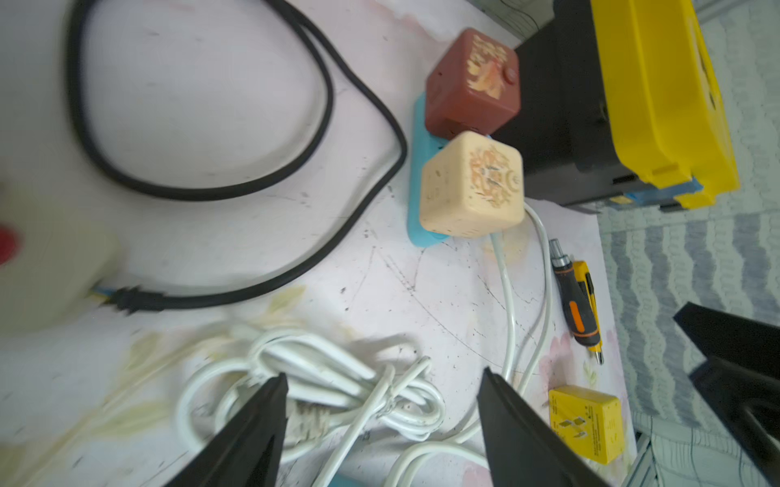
How big is the sideways gap from the hand to the beige cube, and which way, in inches? Positive means right. 2.3
need to line up on the red cube socket, how much each way
Give it in inches. Count right and up as positive. 2.5, 3.6
How much left-right adjustment before the fingers are lined up with the screwdriver at (578, 311), in inches? Use signs: + is right. 11.0
What up/down adjustment of the end effector, in its own frame, centers it on the beige cube, in inches? Positive means up. 1.2
In the approach direction, what's the distance between the fingertips and the red cube socket, in inches? 6.4
